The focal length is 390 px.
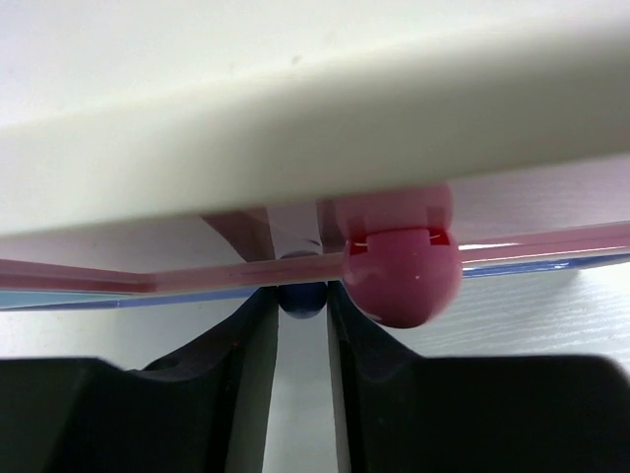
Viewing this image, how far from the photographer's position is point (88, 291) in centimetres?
10.3

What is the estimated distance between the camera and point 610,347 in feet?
0.51

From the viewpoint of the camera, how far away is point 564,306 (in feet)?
0.53

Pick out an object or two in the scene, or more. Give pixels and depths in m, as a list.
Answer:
- pink knob (402,274): 0.085 m
- dark blue knob (301,294): 0.135 m

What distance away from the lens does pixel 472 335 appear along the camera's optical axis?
0.17 meters

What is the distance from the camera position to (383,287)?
8.7cm

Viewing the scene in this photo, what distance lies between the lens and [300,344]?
0.599 feet

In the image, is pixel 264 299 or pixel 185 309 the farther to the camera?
pixel 185 309

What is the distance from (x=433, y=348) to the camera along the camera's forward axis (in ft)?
0.56

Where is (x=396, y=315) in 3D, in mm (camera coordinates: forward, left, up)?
(90, -18, -18)

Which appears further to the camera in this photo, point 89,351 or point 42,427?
point 89,351

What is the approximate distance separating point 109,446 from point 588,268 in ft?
0.60

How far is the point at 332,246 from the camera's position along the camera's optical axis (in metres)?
0.10

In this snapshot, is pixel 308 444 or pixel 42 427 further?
pixel 308 444

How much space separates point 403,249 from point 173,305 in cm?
15.0

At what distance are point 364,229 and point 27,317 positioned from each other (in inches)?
8.82

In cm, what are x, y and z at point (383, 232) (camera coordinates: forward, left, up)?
(8.8, -1.5, 0.2)

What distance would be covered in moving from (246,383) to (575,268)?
147 millimetres
